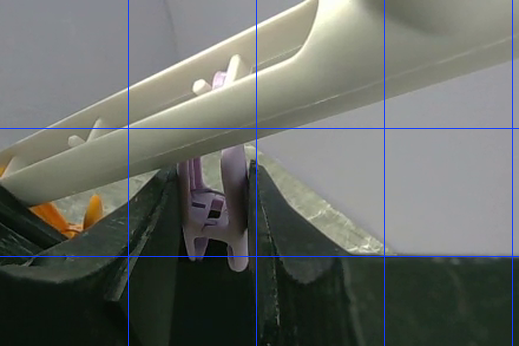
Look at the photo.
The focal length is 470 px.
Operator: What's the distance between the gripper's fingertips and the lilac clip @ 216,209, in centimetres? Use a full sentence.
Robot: Measured from the fingertips, the lilac clip @ 216,209 is 1.3 cm away.
